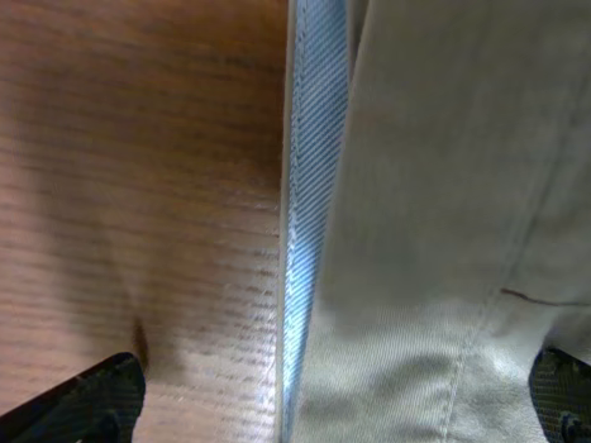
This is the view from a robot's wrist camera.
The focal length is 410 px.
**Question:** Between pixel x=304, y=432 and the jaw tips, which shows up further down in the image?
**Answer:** pixel x=304, y=432

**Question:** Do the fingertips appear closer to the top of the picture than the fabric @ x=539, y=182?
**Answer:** no

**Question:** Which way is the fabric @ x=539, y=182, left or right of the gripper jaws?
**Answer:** right

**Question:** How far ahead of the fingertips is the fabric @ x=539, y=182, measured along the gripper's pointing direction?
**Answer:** ~0.4 in

